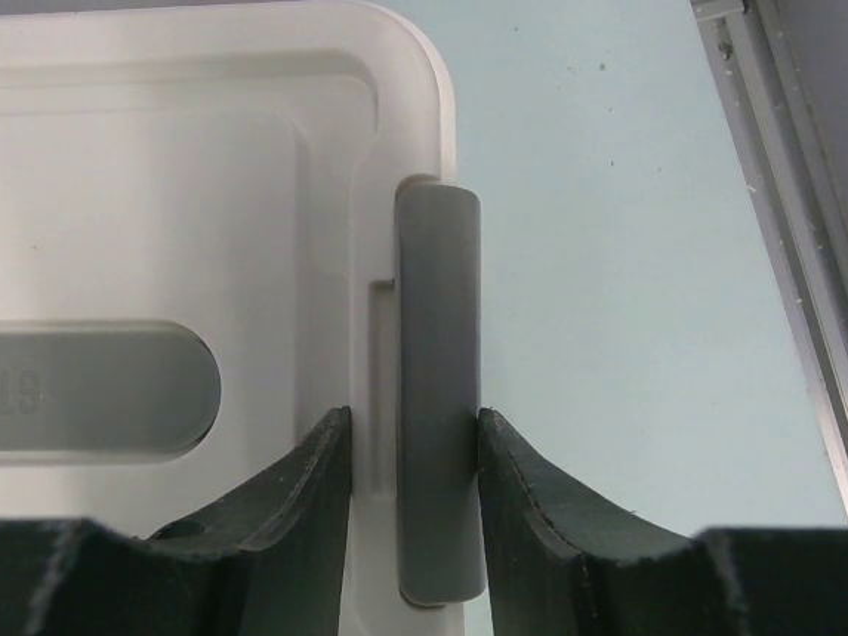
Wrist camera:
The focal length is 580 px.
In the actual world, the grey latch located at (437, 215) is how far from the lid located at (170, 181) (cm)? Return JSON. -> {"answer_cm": 7.6}
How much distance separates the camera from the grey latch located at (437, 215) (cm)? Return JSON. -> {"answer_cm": 15.2}
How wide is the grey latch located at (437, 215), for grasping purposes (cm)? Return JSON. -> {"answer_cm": 2.1}
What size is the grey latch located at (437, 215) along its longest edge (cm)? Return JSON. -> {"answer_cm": 10.8}
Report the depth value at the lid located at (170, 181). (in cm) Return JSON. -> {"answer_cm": 16.1}
